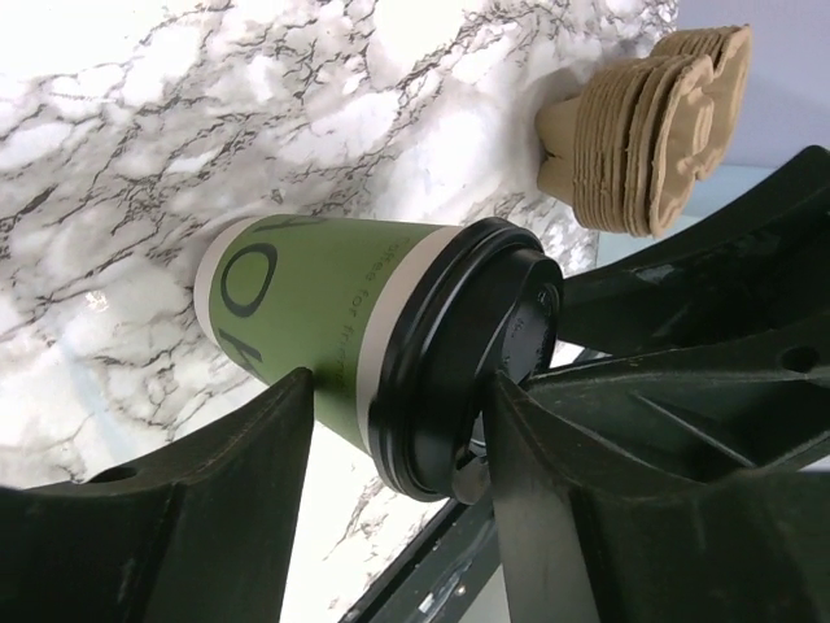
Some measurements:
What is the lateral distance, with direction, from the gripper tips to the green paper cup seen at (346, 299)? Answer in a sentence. The sideways correction needed to align the end effector with the green paper cup seen at (346, 299) is 14 mm to the left.
